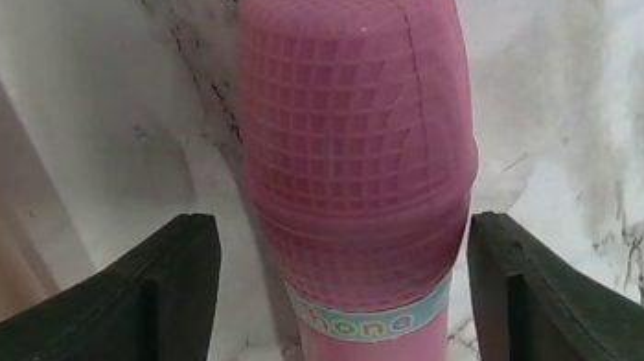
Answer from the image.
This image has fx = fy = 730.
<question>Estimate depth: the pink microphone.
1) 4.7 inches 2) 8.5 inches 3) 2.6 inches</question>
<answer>1</answer>
